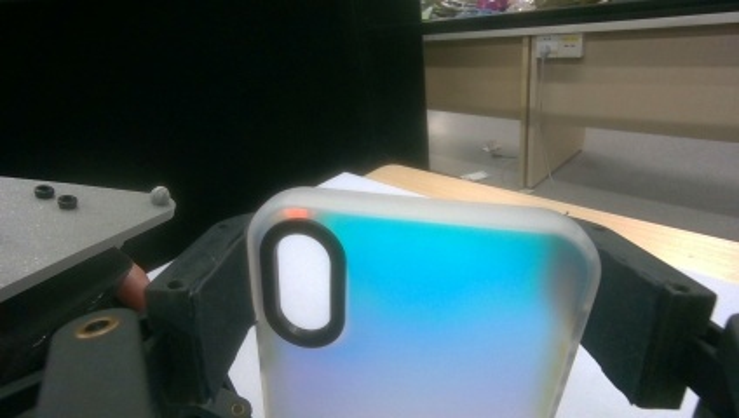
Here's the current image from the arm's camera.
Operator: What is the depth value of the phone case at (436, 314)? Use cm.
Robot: 7.9 centimetres from the camera.
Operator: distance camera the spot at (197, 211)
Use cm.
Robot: 105.2 centimetres.
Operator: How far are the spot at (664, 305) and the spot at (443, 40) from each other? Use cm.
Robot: That's roughly 186.0 centimetres.
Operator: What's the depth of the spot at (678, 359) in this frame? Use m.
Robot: It's 0.074 metres away.
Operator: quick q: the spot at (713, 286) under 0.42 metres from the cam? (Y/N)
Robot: Y
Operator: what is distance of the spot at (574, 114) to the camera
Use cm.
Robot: About 149.6 centimetres from the camera.
